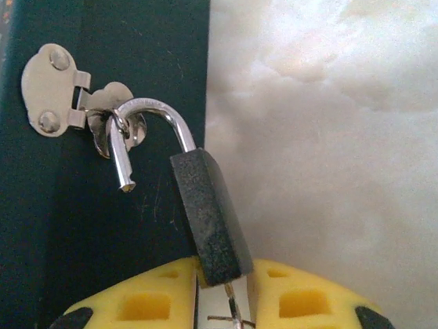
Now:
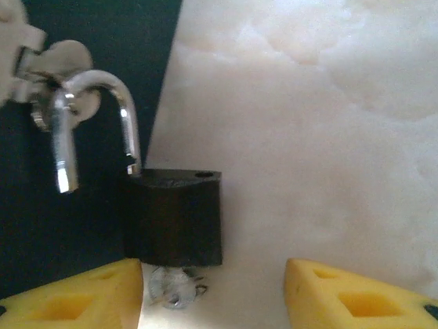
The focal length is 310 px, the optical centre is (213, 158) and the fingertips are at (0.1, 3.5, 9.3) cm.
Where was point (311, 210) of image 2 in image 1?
[344, 220]
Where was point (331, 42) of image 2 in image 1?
[332, 56]
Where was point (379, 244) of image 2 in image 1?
[422, 248]
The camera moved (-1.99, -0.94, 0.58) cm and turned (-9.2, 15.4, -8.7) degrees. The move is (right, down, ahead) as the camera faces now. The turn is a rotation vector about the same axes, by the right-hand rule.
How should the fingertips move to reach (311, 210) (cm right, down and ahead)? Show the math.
Match in image 1: (344, 220)
Lens distortion: small
Corrected for the turn = (344, 220) rotated by (9.2, -15.4, 8.7) degrees = (246, 178)
Parallax in x = 246 − 311 = -65 px
Pixels from centre = 246 − 213 = 33 px
Depth = (focal length × move right − pixels from centre × move ahead) ÷ parallax = (310 × (-1.99) − 33 × 0.58) ÷ (-65) = (-616.9 − 19.14) ÷ (-65) = -636.04 ÷ (-65) = 9.8 cm
Right of the camera = (x − centre x) × depth ÷ focal length = (311 − 213) × 9.8 ÷ 310 = 3.1 cm
Down from the camera = (y − centre y) × depth ÷ focal length = (210 − 158) × 9.8 ÷ 310 = 1.6 cm
From the fingertips = (right, down, depth) − fingertips = (3.1, 1.6, 9.8) − (0.1, 3.5, 9.3) = (3.0, -1.9, 0.5) cm
Between the fingers? maybe
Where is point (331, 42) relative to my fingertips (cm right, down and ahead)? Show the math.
Match in image 1: (332, 56)
Lens distortion: small
Corrected for the turn = (332, 56) rotated by (9.2, -15.4, 8.7) degrees = (265, 20)
Parallax in x = 265 − 331 = -66 px
Pixels from centre = 265 − 213 = 52 px
Depth = (focal length × move right − pixels from centre × move ahead) ÷ parallax = (310 × (-1.99) − 52 × 0.58) ÷ (-66) = (-616.9 − 30.16) ÷ (-66) = -647.06 ÷ (-66) = 9.8 cm
Right of the camera = (x − centre x) × depth ÷ focal length = (331 − 213) × 9.8 ÷ 310 = 3.7 cm
Down from the camera = (y − centre y) × depth ÷ focal length = (42 − 158) × 9.8 ÷ 310 = -3.7 cm
From the fingertips = (right, down, depth) − fingertips = (3.7, -3.7, 9.8) − (0.1, 3.5, 9.3) = (3.6, -7.2, 0.5) cm
Between the fingers? no
